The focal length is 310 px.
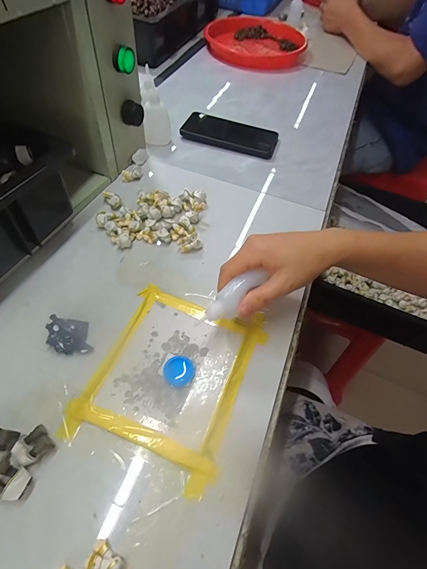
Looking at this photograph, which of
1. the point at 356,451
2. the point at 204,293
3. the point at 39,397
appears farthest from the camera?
the point at 356,451

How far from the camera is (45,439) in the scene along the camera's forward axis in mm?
257

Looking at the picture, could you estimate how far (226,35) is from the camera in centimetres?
83.2

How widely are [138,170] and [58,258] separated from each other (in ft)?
0.599

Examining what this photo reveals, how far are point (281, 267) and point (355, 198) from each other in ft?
1.907

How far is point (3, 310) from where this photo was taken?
1.106 feet

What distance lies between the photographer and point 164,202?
0.424m

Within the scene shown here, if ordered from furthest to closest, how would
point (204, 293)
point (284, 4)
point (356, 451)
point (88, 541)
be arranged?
1. point (284, 4)
2. point (356, 451)
3. point (204, 293)
4. point (88, 541)

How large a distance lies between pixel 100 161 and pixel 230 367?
341 mm

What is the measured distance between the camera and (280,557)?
34.5 cm

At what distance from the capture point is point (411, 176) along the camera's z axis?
1.017 m

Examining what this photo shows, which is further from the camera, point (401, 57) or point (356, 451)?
point (401, 57)

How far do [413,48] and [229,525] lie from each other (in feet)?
3.181

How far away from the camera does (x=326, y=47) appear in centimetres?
87.2

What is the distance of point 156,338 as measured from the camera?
32.7 centimetres

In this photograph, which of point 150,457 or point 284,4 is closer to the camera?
point 150,457

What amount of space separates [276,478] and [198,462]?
0.189 m

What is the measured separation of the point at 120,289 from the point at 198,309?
0.313 ft

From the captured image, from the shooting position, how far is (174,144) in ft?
1.794

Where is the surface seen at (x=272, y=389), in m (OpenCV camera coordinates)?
(0.058, 0.104, 0.311)

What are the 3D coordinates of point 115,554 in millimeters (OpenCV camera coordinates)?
(-71, 194, 225)

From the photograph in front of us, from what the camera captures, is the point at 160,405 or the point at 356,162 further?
the point at 356,162

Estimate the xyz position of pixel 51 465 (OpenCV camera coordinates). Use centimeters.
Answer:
(-13.4, 15.0, 25.9)
